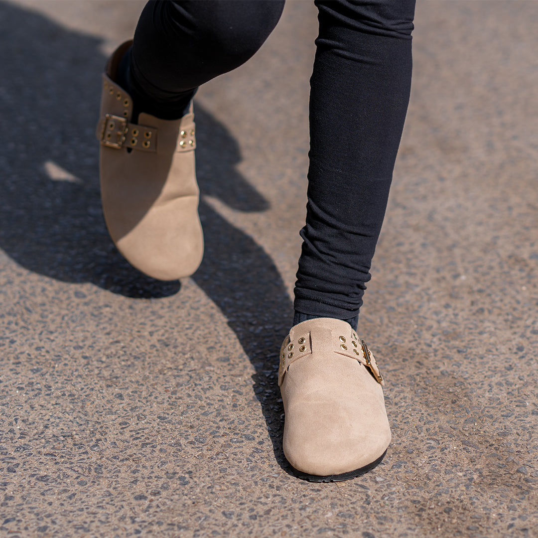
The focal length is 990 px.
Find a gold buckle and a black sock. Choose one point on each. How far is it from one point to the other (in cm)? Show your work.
Gold buckle: pixel (369, 362), depth ~ 91.7 cm
Black sock: pixel (146, 100), depth ~ 99.8 cm
Difference across the image ~ 33.6 cm
Depth difference = 99.8 - 91.7 = 8.1 cm
Total distance = sqrt(difference across the image**2 + depth difference**2) = sqrt(33.6**2 + 8.1**2) = 34.6 cm
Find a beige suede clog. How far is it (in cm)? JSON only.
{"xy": [148, 183], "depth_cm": 102.9}
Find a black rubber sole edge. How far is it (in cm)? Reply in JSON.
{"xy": [338, 476], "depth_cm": 84.3}
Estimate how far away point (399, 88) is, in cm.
88.7
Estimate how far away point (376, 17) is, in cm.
85.6
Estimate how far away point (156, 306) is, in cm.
109.0
